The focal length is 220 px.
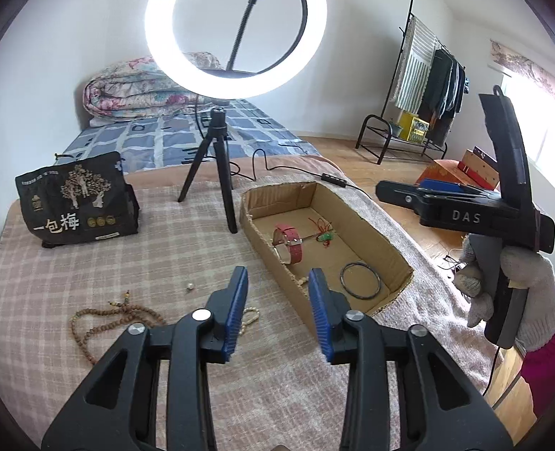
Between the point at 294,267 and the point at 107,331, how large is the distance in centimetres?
28.6

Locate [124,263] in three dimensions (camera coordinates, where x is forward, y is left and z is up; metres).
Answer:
(0.271, 0.231, -0.060)

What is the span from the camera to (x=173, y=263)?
0.970 ft

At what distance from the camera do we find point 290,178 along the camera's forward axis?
1.764ft

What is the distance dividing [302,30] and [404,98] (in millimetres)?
1871

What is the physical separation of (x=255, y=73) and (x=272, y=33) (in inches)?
57.54

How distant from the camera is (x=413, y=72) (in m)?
1.323

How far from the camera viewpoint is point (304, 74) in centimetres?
147.7

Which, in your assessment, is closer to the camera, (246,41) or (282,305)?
(282,305)

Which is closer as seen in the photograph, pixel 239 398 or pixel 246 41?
pixel 239 398

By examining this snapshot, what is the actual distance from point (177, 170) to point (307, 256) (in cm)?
37.0

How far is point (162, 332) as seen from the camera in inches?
2.67

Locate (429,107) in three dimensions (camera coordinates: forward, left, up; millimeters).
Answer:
(1629, -1579, 1198)

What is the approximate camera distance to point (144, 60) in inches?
25.43

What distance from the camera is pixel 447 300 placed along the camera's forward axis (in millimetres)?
318

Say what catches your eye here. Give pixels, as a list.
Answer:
- black snack bag [75,199]
- long brown bead necklace [107,317]

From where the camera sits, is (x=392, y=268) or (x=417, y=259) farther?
(x=417, y=259)

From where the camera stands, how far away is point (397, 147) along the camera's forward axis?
2.235 m
